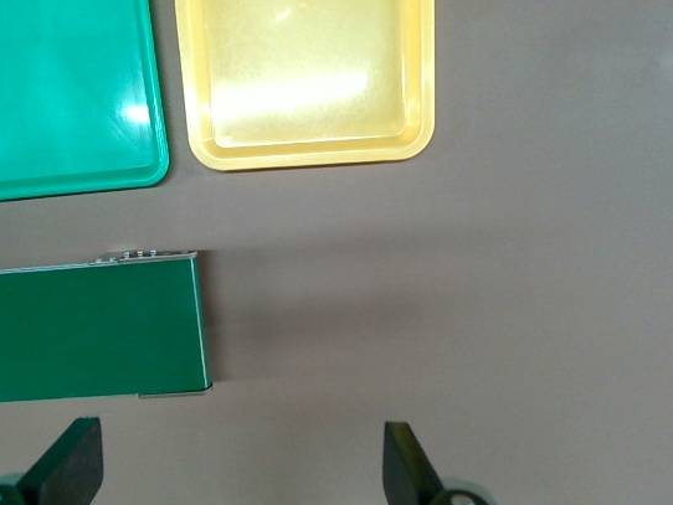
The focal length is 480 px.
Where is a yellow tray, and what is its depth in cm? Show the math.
Position in the image: (307, 52)
Opposite edges: (181, 64), (433, 64)
Size in pixels = 433 − 181 = 252 px
Actual size ≈ 26.8 cm
Depth = focal length × actual size ÷ size in pixels = 480 × 26.8 ÷ 252 = 51.0 cm
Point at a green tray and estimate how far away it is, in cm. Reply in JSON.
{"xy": [36, 46], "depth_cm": 53.1}
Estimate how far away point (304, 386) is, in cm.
60.4
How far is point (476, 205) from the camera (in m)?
0.555
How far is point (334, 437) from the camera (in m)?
0.617
